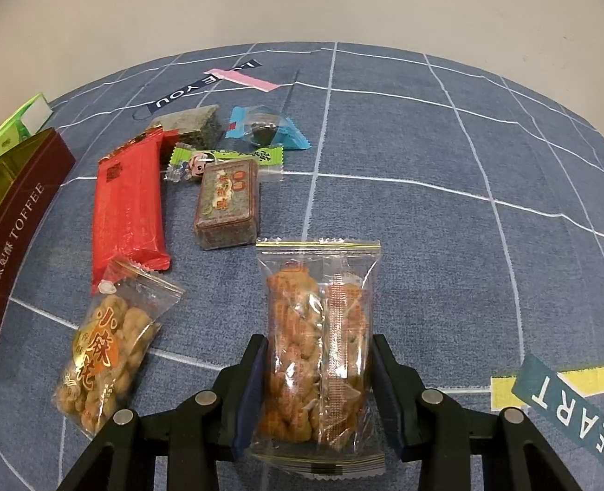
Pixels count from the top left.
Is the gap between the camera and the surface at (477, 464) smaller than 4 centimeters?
no
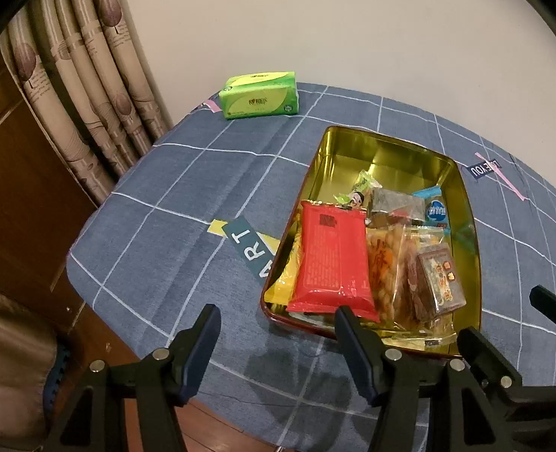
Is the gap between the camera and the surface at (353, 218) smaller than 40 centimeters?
yes
